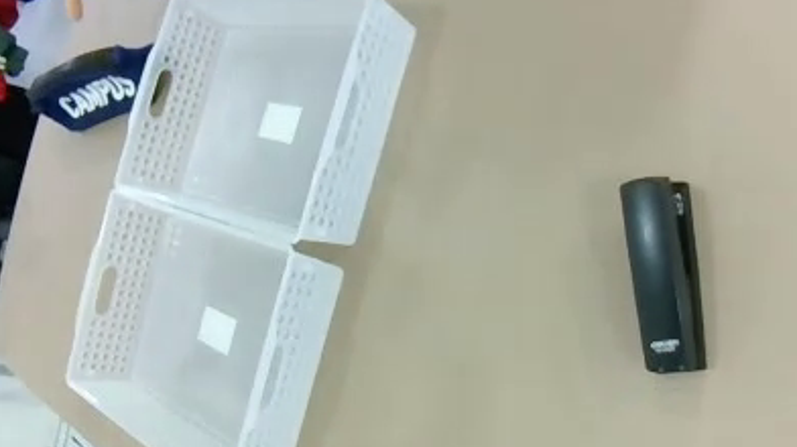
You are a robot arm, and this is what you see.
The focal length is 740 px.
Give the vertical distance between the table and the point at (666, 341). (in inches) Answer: 1.5 inches
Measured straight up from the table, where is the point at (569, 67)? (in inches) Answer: 0.0 inches
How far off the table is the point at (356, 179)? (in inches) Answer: 0.9 inches
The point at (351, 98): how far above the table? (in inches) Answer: 2.5 inches
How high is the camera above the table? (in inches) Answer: 18.1 inches
